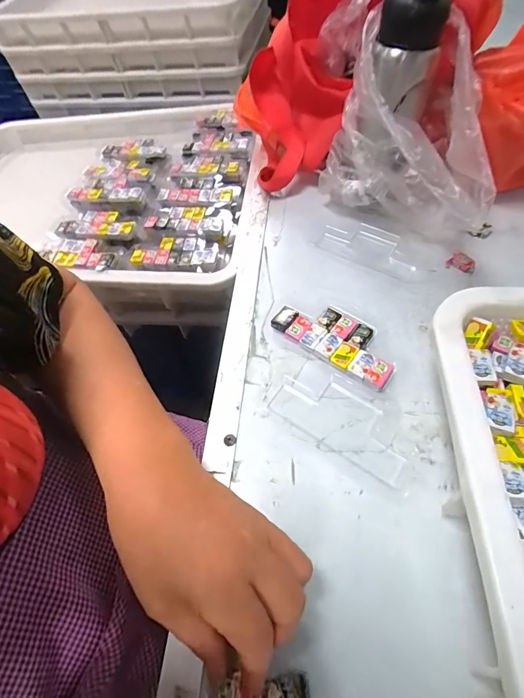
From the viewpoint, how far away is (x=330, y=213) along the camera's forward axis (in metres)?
0.469

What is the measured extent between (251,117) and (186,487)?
1.583 feet

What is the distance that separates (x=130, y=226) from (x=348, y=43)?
1.233 ft

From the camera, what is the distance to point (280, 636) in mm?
207

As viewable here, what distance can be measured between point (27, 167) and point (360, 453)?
0.914 metres

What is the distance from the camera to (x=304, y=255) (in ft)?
1.410

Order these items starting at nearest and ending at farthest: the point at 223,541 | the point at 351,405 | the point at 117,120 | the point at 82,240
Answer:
the point at 223,541 → the point at 351,405 → the point at 82,240 → the point at 117,120

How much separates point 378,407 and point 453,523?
9.6cm

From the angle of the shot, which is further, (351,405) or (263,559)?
(351,405)

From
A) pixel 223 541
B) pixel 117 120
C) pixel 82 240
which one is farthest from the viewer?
pixel 117 120

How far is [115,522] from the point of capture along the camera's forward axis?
21.6 cm

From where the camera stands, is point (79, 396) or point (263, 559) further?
point (79, 396)

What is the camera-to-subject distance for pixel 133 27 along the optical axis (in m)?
0.810

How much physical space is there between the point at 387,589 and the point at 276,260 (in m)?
0.323

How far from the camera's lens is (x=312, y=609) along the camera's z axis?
9.61 inches

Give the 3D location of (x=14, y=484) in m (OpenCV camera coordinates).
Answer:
(-0.122, 0.066, 0.192)

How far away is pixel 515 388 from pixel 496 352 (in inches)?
1.22

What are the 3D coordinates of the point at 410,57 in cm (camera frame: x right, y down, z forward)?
(13.8, -27.1, 33.5)

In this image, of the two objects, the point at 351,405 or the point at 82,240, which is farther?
the point at 82,240

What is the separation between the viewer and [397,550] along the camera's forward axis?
258 mm

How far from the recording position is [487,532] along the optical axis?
20.0 centimetres

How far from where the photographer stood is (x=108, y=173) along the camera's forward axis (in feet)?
2.127

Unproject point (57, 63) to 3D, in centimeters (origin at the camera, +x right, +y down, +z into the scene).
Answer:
(-49.3, -69.1, 89.0)
